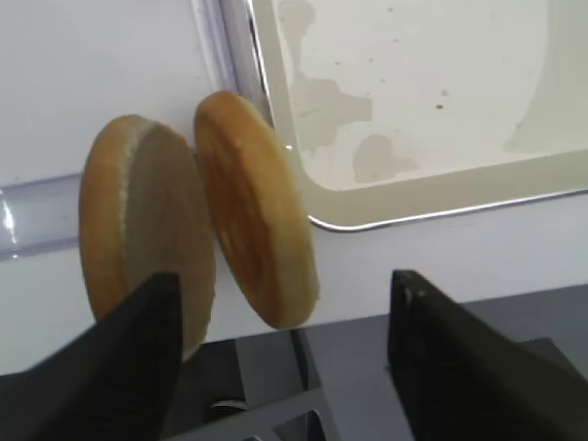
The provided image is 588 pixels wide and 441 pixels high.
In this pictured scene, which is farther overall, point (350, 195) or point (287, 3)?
point (350, 195)

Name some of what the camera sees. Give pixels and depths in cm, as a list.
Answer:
- bun halves (198, 216): 21.2 cm

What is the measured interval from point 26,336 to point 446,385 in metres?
0.238

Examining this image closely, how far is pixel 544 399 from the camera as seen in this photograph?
68 mm

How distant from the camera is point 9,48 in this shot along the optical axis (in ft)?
0.678

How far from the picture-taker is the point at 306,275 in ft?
0.518

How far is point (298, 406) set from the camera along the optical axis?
0.442 m

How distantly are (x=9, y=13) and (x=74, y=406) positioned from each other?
194 mm

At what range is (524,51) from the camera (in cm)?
21.7

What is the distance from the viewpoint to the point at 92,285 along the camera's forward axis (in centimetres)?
14.3

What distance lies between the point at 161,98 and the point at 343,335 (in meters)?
0.386

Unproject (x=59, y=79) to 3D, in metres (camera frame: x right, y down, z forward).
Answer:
(-0.100, -0.060, 0.212)

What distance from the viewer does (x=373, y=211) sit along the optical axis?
0.735 ft

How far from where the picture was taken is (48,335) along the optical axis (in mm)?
259

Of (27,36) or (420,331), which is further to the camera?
(27,36)

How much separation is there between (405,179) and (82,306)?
0.170m

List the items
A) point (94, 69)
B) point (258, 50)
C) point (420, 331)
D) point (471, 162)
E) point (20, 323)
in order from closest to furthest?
point (420, 331)
point (258, 50)
point (94, 69)
point (471, 162)
point (20, 323)

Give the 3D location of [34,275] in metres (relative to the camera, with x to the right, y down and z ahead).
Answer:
(-0.126, 0.026, 0.246)
